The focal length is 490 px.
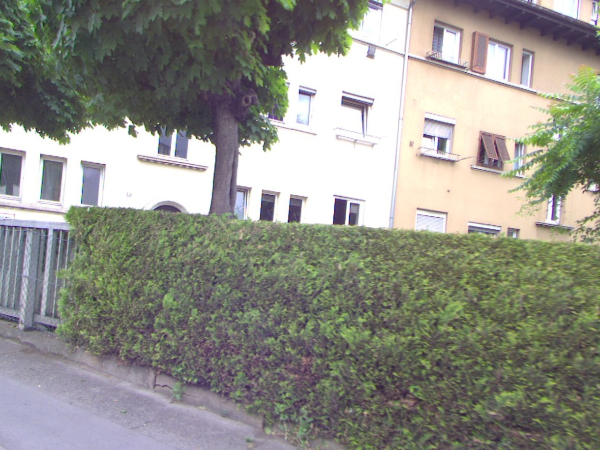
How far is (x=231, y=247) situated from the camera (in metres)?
3.92

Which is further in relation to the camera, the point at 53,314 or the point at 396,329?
the point at 53,314

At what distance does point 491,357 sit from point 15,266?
5.26m

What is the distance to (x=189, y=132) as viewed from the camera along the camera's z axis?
445 cm

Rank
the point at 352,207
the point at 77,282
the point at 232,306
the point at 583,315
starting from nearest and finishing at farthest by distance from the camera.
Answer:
the point at 583,315 < the point at 232,306 < the point at 77,282 < the point at 352,207

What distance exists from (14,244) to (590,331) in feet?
18.9

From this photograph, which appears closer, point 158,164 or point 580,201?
point 158,164

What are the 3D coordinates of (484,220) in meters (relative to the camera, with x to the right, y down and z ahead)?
(6.13, -0.11, 16.64)

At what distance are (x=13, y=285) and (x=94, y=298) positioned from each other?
196 cm

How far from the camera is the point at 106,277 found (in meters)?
4.43

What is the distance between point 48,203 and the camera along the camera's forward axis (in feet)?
35.7

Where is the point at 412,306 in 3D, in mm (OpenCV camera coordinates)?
(719, 504, 3129)

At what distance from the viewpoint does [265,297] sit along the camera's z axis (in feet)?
12.0

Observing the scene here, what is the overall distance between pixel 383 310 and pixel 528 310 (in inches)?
33.8

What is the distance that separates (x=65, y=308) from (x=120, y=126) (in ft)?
6.19

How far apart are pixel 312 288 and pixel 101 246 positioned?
2.25m

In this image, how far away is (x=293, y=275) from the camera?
3566mm

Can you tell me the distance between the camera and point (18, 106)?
6439 mm

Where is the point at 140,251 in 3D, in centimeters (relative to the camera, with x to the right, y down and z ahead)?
(-144, 23, 430)

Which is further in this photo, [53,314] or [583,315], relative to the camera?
[53,314]

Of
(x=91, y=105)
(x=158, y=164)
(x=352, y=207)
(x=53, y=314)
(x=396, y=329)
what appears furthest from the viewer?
(x=352, y=207)

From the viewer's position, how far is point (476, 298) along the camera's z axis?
9.81 ft

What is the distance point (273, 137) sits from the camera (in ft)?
16.7
